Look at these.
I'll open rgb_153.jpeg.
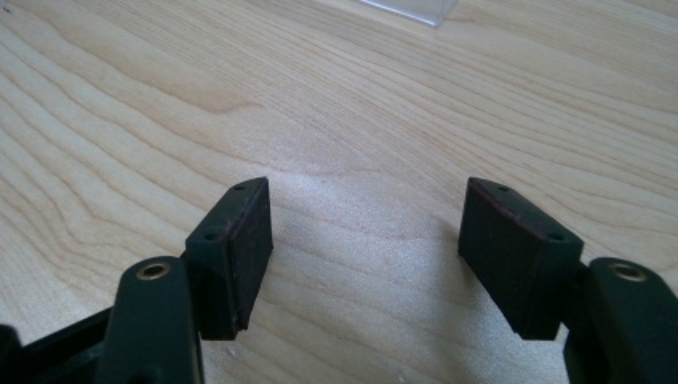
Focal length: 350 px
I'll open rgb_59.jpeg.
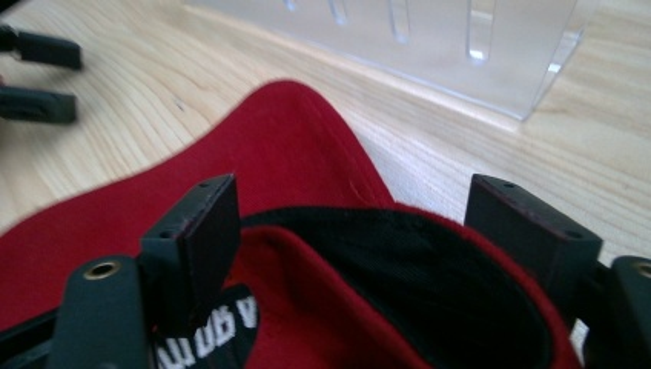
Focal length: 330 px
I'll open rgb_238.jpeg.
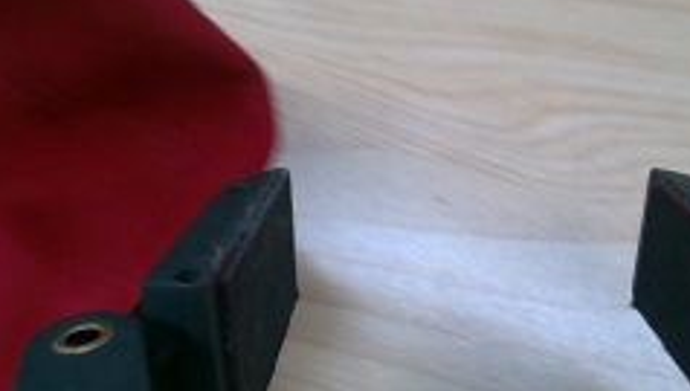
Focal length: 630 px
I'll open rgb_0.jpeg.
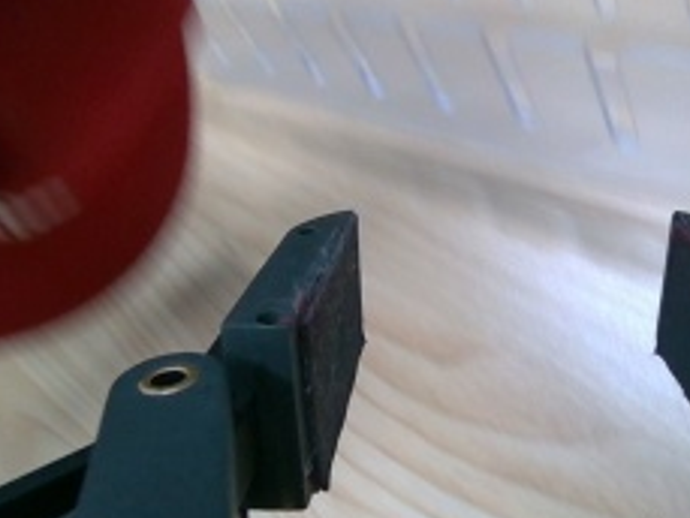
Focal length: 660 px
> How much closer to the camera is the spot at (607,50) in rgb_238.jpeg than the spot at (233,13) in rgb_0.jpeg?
14.0 centimetres
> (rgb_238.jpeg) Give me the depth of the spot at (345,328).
~14.4 centimetres
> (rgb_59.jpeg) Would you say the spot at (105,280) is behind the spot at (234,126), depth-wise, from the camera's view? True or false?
False
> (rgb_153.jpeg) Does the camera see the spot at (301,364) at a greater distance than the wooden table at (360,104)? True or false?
False
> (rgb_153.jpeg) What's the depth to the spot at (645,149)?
~12.7 centimetres
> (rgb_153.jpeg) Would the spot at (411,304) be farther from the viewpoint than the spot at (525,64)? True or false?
False
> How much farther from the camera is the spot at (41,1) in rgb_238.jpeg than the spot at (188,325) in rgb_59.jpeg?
7.8 centimetres
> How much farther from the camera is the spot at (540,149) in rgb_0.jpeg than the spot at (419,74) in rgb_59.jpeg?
5.9 centimetres
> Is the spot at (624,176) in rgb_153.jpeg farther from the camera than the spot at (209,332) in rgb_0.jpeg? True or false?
False
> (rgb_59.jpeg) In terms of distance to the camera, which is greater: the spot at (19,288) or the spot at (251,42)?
The spot at (251,42)
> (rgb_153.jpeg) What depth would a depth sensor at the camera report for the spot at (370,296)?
~10.2 centimetres
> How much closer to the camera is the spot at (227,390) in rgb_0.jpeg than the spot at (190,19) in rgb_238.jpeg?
7.0 centimetres
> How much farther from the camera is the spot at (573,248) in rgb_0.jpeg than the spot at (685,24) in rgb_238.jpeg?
5.2 centimetres
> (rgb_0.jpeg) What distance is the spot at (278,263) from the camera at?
~9.3 centimetres
